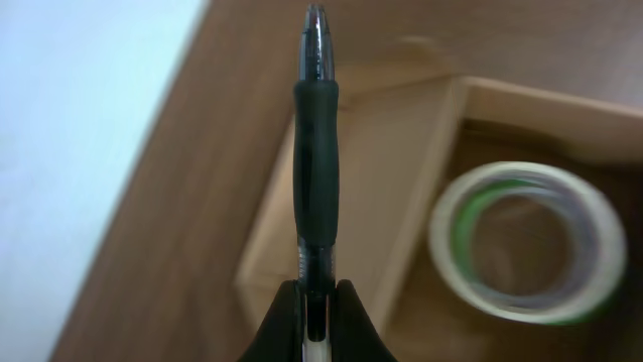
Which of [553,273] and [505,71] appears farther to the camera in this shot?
[505,71]

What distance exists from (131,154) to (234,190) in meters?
0.150

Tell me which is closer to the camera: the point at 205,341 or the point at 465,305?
the point at 465,305

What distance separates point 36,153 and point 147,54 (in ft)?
0.482

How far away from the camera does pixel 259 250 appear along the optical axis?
28.8 cm

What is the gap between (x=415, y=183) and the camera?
7.31 inches

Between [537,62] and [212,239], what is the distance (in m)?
0.341

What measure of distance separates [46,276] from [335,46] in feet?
1.319

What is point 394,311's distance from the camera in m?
0.272

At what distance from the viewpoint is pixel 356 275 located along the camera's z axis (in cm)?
20.1

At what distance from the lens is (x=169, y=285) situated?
1.171ft

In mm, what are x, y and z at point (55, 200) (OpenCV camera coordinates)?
(-277, 20, 338)

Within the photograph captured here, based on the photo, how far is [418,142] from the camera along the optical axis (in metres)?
0.196

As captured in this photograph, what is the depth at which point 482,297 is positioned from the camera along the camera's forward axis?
0.196m

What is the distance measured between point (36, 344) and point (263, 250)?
0.327m

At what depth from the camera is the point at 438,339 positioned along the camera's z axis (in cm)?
25.7

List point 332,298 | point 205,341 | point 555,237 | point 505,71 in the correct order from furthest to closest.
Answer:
point 205,341, point 505,71, point 555,237, point 332,298

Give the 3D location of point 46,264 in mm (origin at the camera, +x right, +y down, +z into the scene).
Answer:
(-302, 92, 356)

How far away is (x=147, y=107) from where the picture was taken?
38.6 cm

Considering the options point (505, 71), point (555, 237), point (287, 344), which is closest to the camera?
point (287, 344)

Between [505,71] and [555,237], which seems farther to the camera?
[505,71]

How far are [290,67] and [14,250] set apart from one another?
33.2cm

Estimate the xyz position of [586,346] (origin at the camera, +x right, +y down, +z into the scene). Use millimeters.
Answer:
(184, 115, 224)
